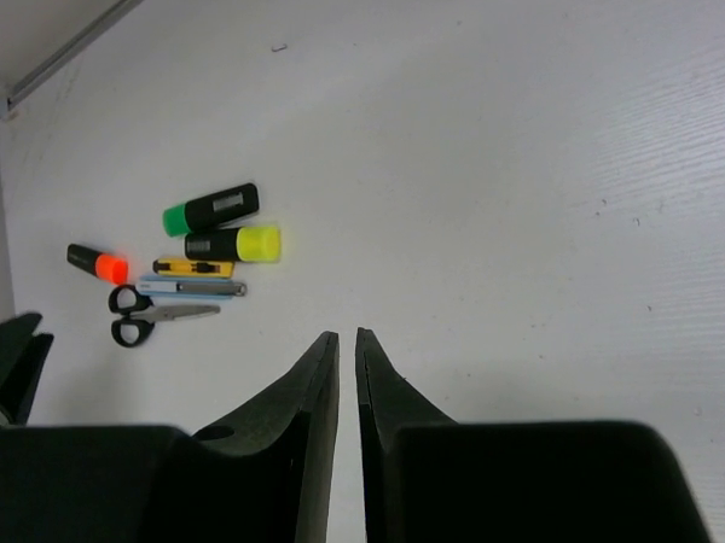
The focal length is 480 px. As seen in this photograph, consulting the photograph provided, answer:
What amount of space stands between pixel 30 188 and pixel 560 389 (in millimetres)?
650

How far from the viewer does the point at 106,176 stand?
0.50 metres

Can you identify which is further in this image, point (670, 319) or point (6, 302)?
point (6, 302)

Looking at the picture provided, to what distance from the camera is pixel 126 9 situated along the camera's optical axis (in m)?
0.48

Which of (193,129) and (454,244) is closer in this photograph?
(454,244)

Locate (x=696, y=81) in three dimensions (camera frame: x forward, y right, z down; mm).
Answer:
(226, 159, -91)

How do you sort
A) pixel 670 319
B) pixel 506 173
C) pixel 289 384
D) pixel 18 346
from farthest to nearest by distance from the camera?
pixel 18 346, pixel 506 173, pixel 670 319, pixel 289 384

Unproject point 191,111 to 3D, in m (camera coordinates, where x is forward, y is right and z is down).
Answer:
(0.427, -0.153, -0.143)

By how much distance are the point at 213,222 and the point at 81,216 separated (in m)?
0.24

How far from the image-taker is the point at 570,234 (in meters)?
0.26

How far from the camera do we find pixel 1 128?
0.64 m

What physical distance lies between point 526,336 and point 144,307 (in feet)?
1.18

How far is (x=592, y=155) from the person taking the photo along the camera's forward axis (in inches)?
9.89

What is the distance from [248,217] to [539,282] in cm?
23.4

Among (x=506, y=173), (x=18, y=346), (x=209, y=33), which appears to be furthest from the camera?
(x=209, y=33)

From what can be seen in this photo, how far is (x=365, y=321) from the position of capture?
1.088 ft

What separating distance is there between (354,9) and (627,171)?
0.21 m

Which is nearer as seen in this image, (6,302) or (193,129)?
(193,129)

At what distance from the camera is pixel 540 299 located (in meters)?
0.27

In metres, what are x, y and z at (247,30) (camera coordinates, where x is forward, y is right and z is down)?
(0.386, -0.093, -0.195)

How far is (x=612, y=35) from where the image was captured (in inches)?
9.64

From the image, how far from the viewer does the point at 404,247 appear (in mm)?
314

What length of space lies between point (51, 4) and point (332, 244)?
403 mm
